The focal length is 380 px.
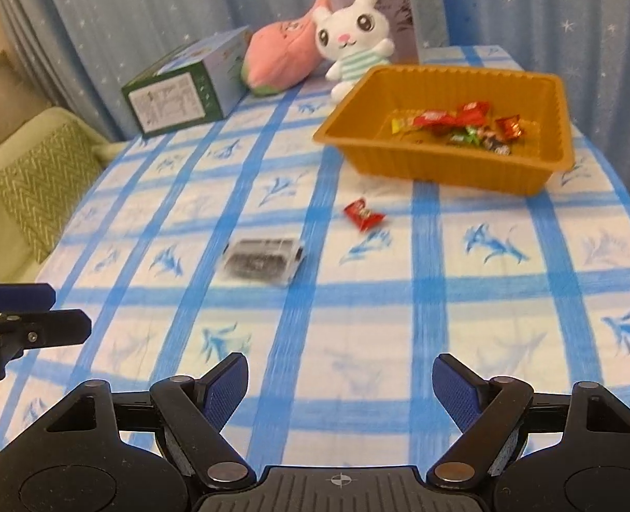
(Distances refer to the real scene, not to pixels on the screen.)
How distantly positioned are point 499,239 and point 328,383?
0.206 m

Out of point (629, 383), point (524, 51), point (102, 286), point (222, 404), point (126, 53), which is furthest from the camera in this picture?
point (126, 53)

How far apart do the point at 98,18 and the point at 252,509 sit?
1.524 metres

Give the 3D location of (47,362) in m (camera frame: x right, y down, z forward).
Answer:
(-0.331, 0.126, 0.380)

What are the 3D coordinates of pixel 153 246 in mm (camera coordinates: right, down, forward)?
(-209, -13, 472)

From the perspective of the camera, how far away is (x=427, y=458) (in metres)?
0.226

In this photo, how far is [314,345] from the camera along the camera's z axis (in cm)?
31.5

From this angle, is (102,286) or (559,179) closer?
(559,179)

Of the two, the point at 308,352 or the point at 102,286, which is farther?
the point at 102,286

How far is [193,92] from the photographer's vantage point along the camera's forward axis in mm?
650

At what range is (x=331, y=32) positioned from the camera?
1.768 ft

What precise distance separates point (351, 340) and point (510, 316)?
132 mm

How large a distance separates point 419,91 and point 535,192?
239 millimetres

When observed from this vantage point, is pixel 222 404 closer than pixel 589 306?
Yes

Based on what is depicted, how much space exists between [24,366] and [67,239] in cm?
24.1

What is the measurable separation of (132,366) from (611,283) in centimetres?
45.6

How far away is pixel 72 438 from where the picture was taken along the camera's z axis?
0.193 ft

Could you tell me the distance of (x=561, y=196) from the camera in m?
0.351

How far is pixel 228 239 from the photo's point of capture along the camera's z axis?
0.441 metres

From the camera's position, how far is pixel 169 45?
1.026 metres

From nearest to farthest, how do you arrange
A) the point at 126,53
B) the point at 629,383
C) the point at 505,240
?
the point at 629,383
the point at 505,240
the point at 126,53

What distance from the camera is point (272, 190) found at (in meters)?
0.483

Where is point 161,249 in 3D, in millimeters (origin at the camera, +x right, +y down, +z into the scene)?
(-194, -9, 463)
